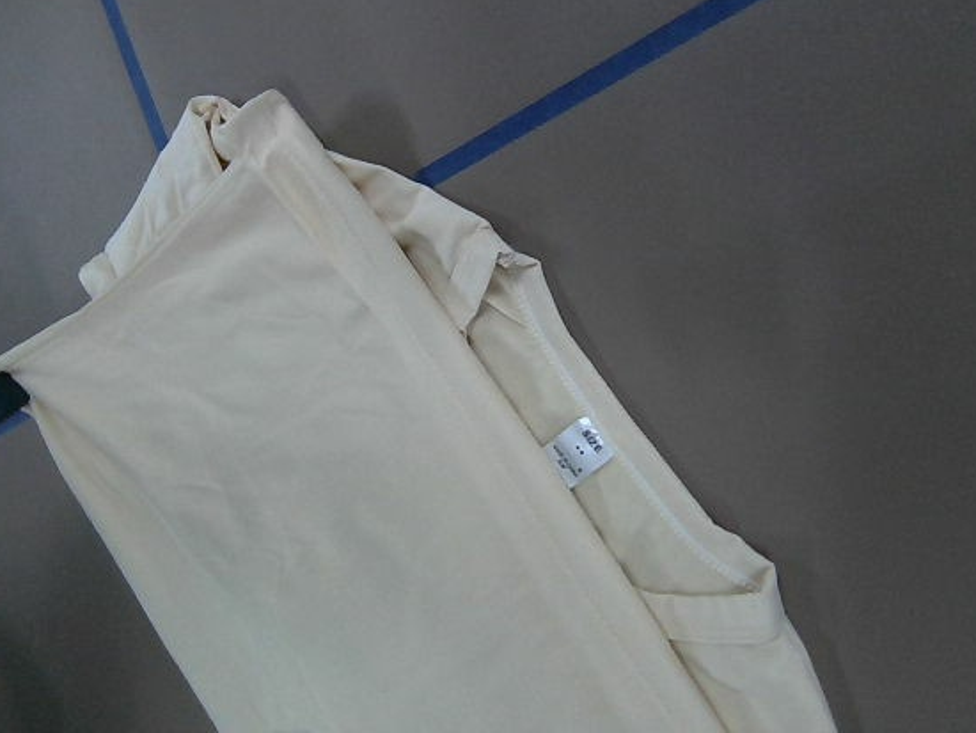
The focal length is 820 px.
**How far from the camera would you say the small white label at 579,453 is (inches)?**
around 13.4 in

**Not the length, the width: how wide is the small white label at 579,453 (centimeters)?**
around 2.3 cm

